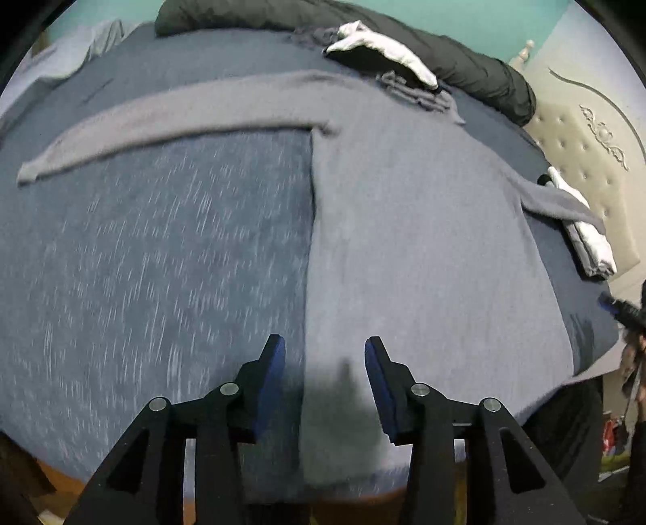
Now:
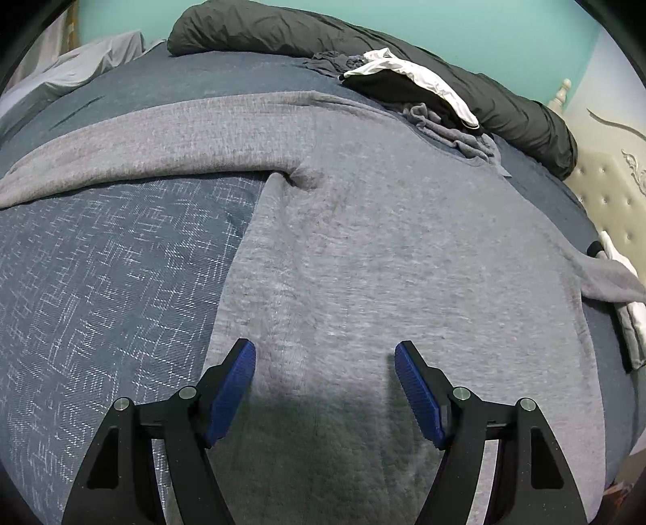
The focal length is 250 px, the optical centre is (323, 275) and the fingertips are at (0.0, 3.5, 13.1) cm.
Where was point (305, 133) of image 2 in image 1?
[318, 101]
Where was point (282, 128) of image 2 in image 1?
[301, 98]
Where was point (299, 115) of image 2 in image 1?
[310, 88]
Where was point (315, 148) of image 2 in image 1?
[327, 112]
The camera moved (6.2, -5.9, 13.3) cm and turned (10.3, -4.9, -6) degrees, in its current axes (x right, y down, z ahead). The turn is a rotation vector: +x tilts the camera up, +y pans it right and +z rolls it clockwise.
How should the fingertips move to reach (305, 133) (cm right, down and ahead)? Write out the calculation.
In image 1: (318, 101)
Lens distortion: too large to triangulate
Depth by eye ~ 23.8 cm
Right of the camera ~ -1.9 cm
Down from the camera ~ -15.4 cm
Offset = (right, down, depth) - fingertips = (-1.9, -15.4, 23.8) - (0.0, 3.5, 13.1) = (-1.9, -18.9, 10.7) cm
Would the fingertips close on that exact spot? no
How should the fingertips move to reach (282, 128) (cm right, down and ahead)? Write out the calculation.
In image 1: (301, 98)
Lens distortion: too large to triangulate
Depth by eye ~ 23.3 cm
Right of the camera ~ -4.4 cm
Down from the camera ~ -15.9 cm
Offset = (right, down, depth) - fingertips = (-4.4, -15.9, 23.3) - (0.0, 3.5, 13.1) = (-4.4, -19.4, 10.2) cm
Would the fingertips close on that exact spot? no
